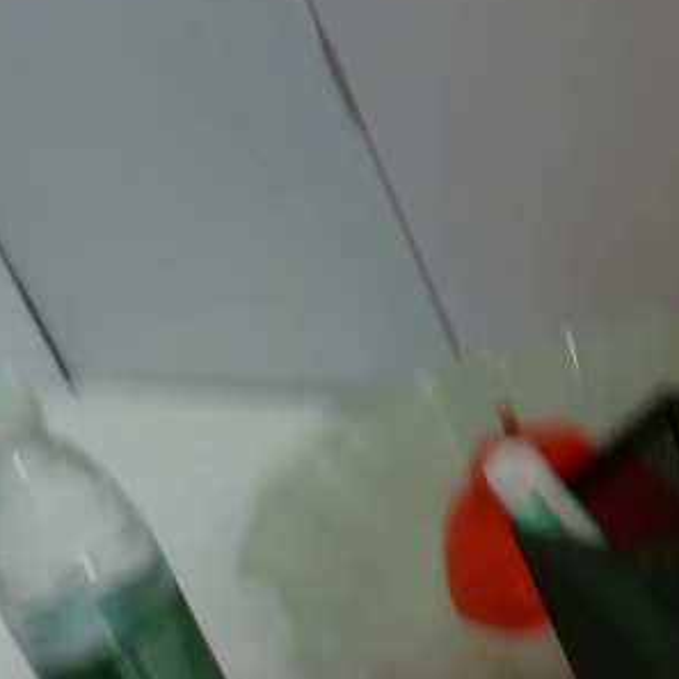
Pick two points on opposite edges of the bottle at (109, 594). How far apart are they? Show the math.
Real size ≈ 5.8 cm
Edge pixels: (19, 645), (167, 563)
Size in the image = √((167 - 19)² + (645 - 563)²) = 169 px
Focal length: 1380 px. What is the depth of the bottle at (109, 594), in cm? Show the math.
Depth = focal length × real size / size in the image = 1380 × 5.8 / 169 = 47.4 cm
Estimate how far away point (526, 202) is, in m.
0.599
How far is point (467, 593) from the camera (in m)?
0.487
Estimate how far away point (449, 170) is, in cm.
62.2
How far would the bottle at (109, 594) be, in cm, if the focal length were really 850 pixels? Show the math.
Depth = focal length × real size / size in the image = 850 × 5.8 / 169 = 29.2 cm
